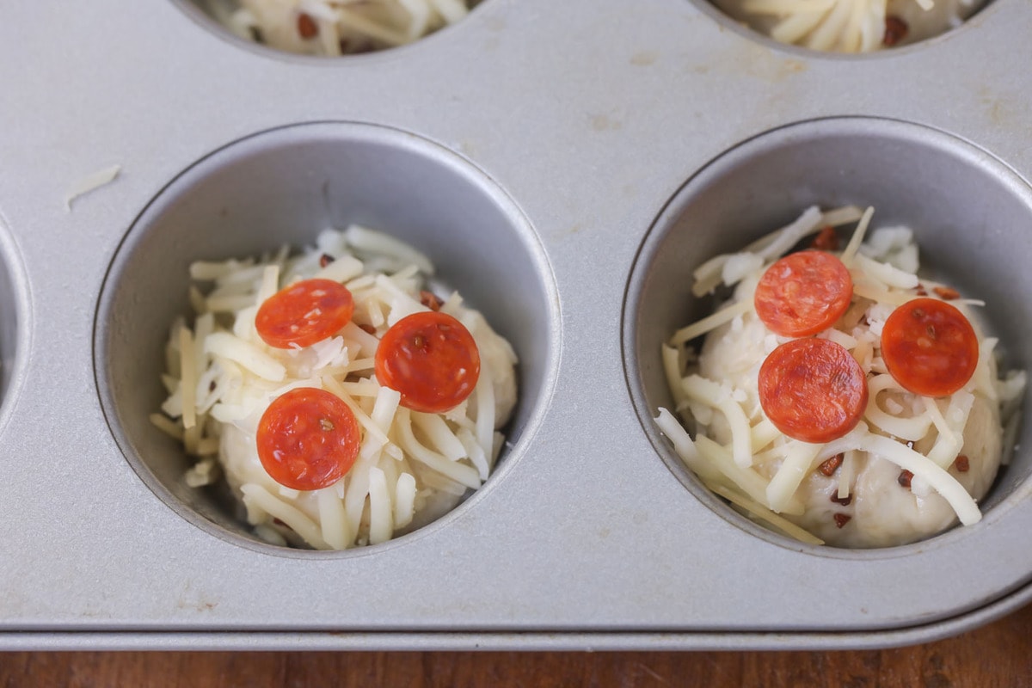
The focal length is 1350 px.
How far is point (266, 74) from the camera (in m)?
0.244
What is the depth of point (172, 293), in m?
0.247
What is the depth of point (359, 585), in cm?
20.9
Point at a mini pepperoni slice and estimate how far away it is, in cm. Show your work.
Position in the image: (812, 390)
Edges: (762, 365), (863, 414)
Size in the image = √((863 - 762)² + (414 - 365)²) = 112 px
Actual size ≈ 1.8 cm
Distance = focal length · actual size / size in the image = 1350 · 1.8 / 112 = 21.7 cm
